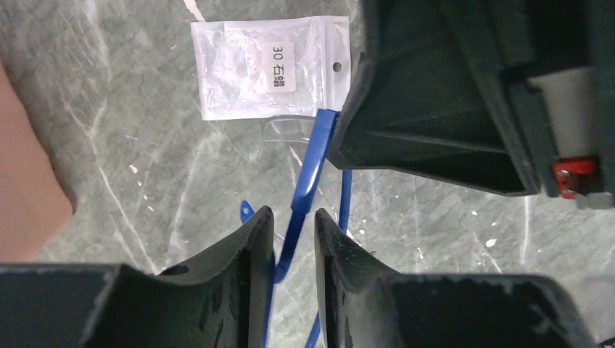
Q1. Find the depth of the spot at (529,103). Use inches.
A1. 2.4

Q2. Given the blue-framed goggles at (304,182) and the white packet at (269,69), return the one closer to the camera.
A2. blue-framed goggles

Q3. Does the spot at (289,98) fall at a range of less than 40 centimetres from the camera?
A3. yes

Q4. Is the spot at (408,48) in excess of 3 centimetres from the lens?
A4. yes

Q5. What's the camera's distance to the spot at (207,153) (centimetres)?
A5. 21.4

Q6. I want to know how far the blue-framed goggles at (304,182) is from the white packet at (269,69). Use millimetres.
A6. 100

